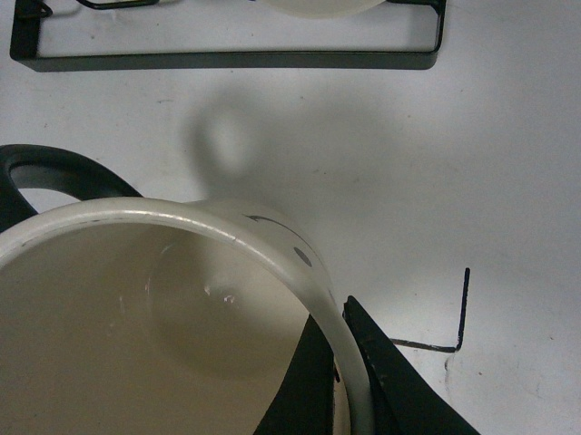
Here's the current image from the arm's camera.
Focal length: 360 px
For my depth test, please say which of the point at (126, 21) and the point at (538, 129) is the farther object. Answer in a sentence.

I think the point at (126, 21).

What's the distance from my viewpoint to the point at (329, 85)? [centimetres] Answer in a sentence.

The point at (329, 85) sits about 17.5 cm away.

What's the distance to the point at (490, 414) from the camera position? [centimetres] Answer in a sentence.

I'd say 14.9 cm.

Estimate the distance from the camera to the point at (436, 185). [centimetres] Tell me briefly.

Depth: 16.1 cm.

distance camera the point at (322, 187)
[centimetres] Answer in a sentence.

It's roughly 17.2 cm from the lens.

distance from camera to the point at (28, 246)? [centimetres] Tell me briefly.

Looks like 7.0 cm.

